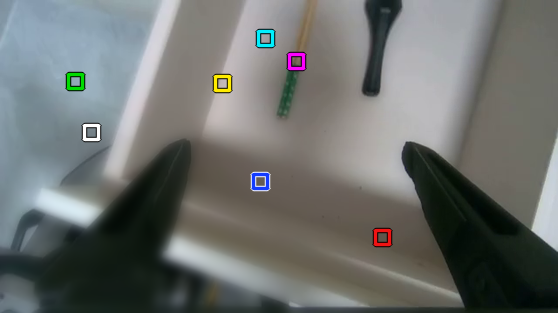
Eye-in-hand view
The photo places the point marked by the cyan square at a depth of 0.410m.
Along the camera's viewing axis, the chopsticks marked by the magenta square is 0.400m out.
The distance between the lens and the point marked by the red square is 0.366m.
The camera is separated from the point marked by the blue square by 0.389m.
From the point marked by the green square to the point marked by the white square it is 0.184m.
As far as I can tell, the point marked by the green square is 0.900m from the camera.
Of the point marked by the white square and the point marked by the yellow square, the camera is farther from the point marked by the white square.
